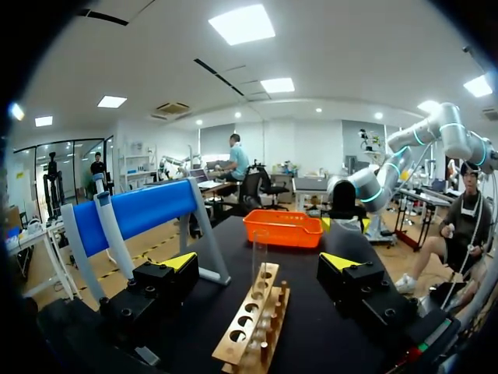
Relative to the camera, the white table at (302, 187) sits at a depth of 196 cm.
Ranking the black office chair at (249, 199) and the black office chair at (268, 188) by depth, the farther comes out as the black office chair at (268, 188).
